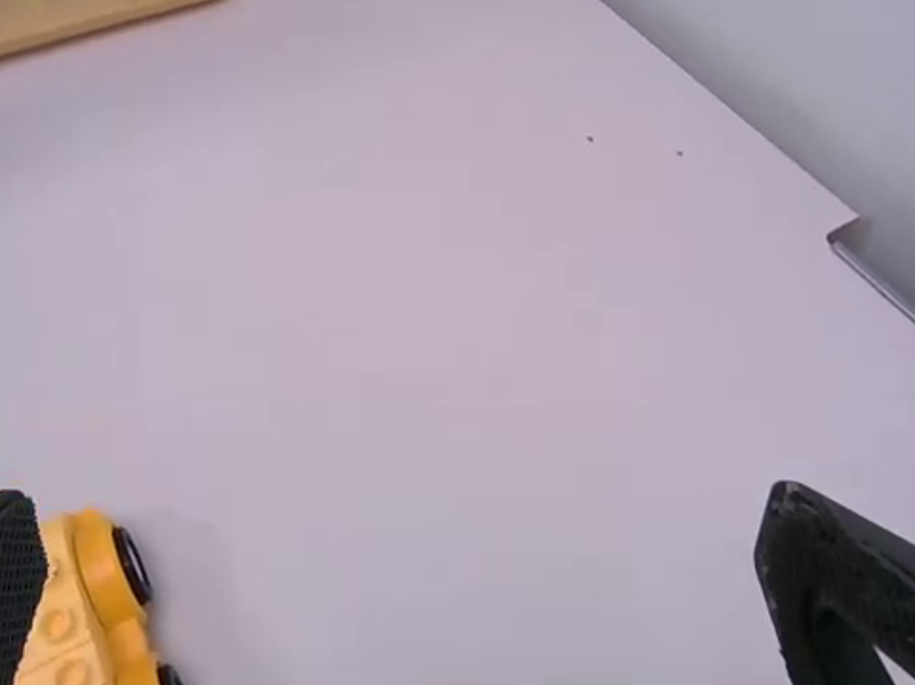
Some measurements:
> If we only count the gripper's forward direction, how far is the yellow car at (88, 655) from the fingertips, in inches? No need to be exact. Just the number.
3
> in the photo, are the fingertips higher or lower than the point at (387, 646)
higher
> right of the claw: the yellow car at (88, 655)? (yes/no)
no
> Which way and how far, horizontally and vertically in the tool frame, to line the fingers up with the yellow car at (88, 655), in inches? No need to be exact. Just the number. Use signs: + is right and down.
-3, 5
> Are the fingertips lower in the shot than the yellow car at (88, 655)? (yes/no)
no
